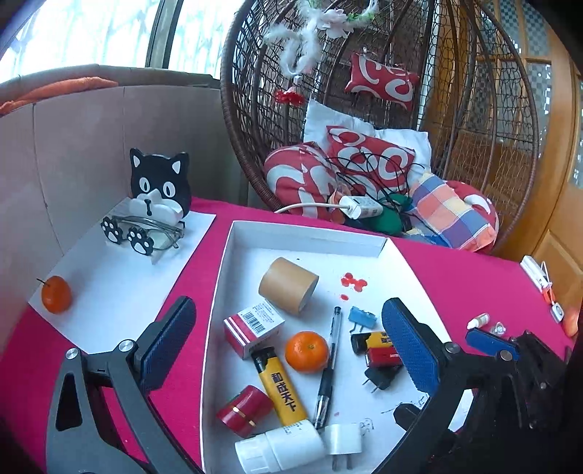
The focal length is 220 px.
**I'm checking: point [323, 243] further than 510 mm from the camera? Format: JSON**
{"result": false}

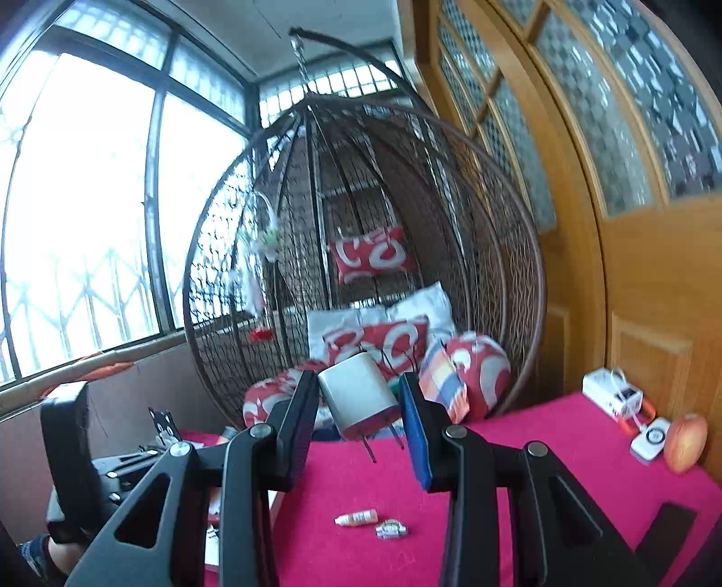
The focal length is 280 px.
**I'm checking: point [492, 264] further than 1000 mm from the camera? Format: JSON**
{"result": false}

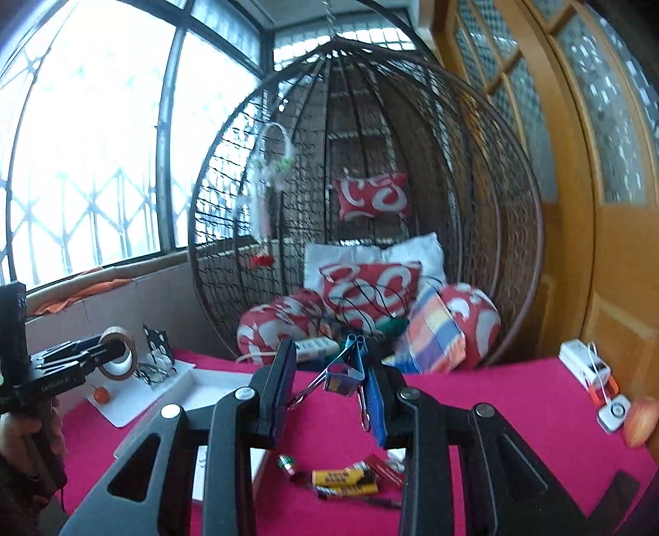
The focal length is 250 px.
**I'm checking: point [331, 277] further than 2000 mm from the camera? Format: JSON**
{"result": false}

